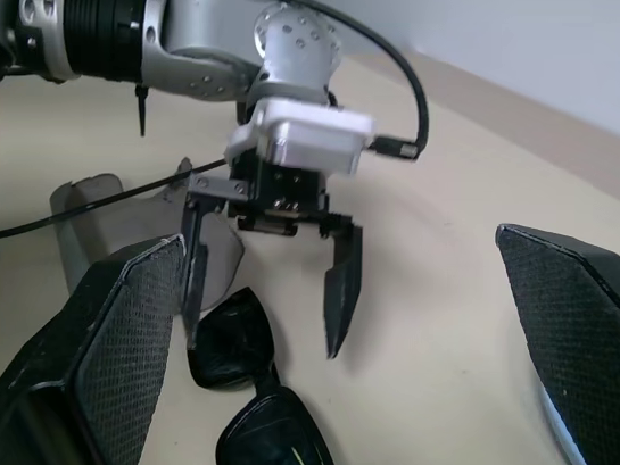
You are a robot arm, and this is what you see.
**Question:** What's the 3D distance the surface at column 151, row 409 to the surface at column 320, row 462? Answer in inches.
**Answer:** about 6.9 in

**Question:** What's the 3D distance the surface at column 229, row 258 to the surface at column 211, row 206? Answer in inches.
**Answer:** about 4.3 in

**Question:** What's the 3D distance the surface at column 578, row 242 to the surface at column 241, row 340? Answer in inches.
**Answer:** about 9.0 in

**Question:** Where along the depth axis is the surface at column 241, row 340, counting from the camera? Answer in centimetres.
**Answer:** about 28.1 cm

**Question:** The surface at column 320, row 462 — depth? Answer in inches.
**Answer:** about 9.0 in

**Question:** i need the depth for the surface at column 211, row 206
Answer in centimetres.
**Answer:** about 25.0 cm

